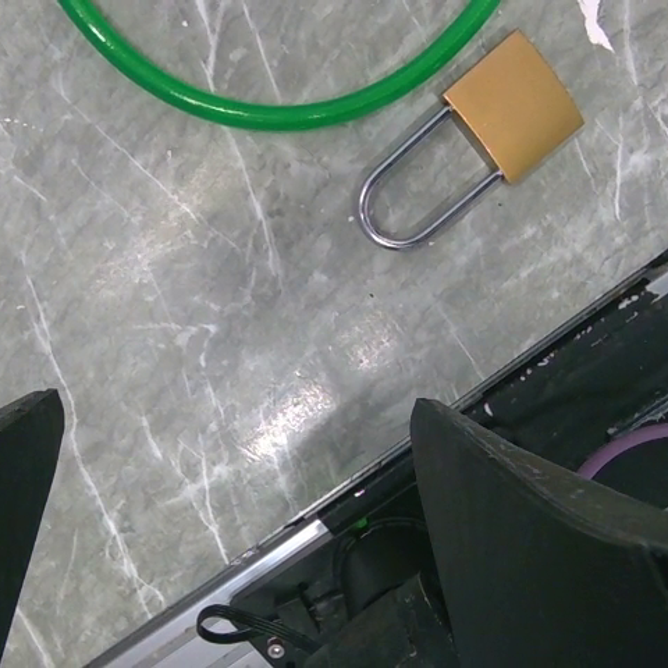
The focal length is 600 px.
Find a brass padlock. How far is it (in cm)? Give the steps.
Pixel: (511, 103)
Edge pixels: (367, 235), (553, 74)
Span in pixels = √((553 − 367)² + (235 − 74)²) = 246 px
Physical span ≈ 11.3 cm
Distance from the camera = focal length × physical span / span in pixels = 600 × 11.3 / 246 = 27.6 cm
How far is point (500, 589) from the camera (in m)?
0.09
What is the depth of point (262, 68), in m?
0.30
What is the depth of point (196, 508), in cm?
35.4
